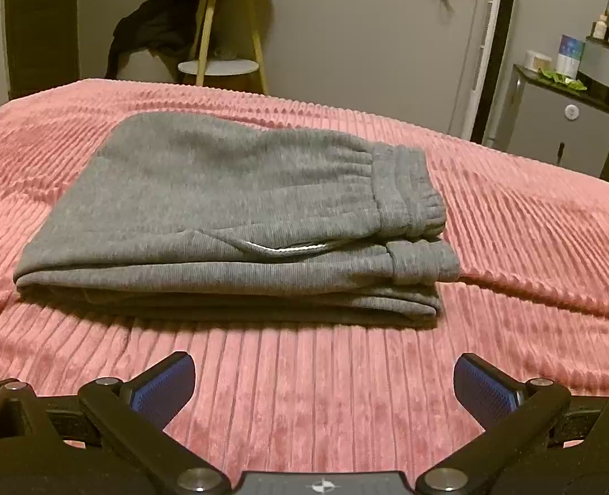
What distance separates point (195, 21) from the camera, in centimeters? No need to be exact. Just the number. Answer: 182
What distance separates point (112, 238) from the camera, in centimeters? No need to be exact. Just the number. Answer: 30
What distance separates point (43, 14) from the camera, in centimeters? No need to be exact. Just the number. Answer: 198
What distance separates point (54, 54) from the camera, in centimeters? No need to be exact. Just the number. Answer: 217
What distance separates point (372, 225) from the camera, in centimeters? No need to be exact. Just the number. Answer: 31
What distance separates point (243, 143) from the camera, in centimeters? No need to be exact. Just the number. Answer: 42
